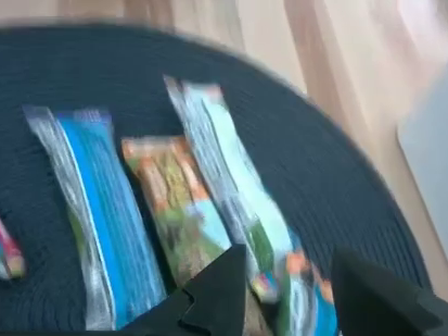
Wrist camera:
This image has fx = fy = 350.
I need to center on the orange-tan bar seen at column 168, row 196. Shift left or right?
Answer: left
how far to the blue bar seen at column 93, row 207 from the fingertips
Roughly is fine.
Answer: approximately 10 centimetres
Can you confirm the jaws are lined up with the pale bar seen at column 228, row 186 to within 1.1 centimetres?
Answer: no
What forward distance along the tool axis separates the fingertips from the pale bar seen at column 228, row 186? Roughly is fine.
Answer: approximately 9 centimetres
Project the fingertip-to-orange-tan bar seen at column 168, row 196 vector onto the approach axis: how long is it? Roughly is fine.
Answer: approximately 7 centimetres
